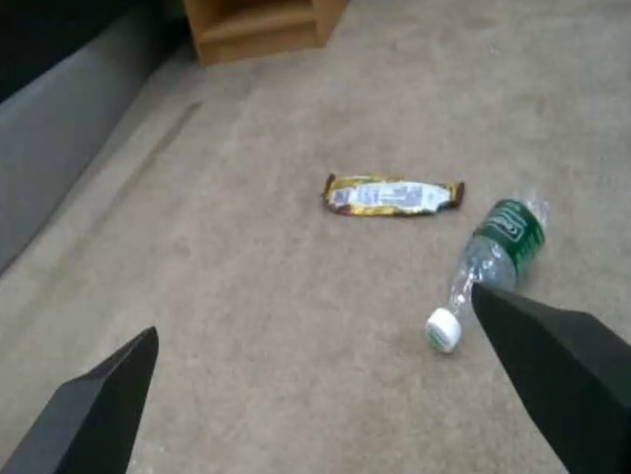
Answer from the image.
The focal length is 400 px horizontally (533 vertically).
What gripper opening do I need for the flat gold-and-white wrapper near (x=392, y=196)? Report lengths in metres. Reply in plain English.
To grasp the flat gold-and-white wrapper near (x=392, y=196), the gripper must open about 0.054 metres.
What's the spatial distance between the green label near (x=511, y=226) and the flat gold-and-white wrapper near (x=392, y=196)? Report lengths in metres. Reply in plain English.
A straight line from the green label near (x=511, y=226) to the flat gold-and-white wrapper near (x=392, y=196) would be 0.182 metres long.
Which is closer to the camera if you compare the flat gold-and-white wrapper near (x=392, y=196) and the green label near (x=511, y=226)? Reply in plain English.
Of the flat gold-and-white wrapper near (x=392, y=196) and the green label near (x=511, y=226), the lower depth value goes to the green label.
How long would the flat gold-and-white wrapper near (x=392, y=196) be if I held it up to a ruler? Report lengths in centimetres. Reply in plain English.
At full length, the flat gold-and-white wrapper near (x=392, y=196) measures close to 19.8 centimetres.
